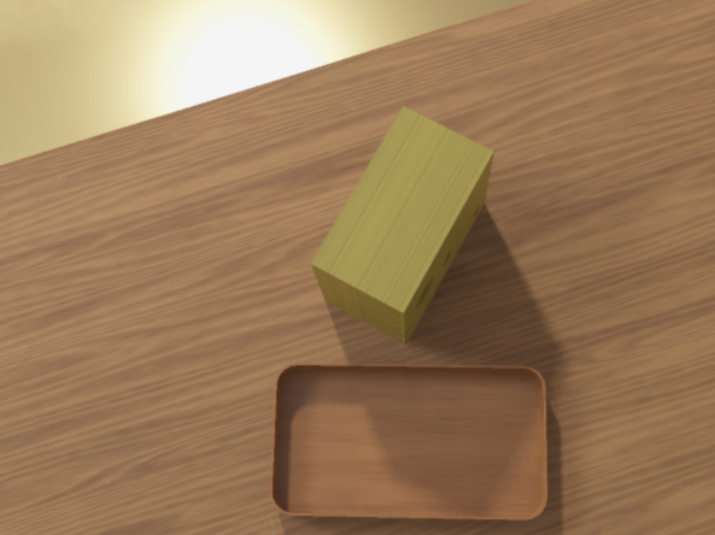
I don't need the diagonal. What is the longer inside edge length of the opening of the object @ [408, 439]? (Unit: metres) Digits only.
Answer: 0.20
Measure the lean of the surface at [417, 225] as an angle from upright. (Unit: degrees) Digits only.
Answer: 90
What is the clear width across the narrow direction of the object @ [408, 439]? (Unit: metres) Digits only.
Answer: 0.11
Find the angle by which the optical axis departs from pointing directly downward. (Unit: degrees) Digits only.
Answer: 15
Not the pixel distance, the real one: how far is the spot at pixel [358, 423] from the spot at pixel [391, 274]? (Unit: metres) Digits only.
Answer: 0.15
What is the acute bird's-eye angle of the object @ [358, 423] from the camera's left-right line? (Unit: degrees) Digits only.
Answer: 1
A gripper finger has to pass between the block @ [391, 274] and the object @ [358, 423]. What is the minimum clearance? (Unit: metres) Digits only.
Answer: 0.02
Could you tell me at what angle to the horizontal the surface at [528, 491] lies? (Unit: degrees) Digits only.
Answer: 0
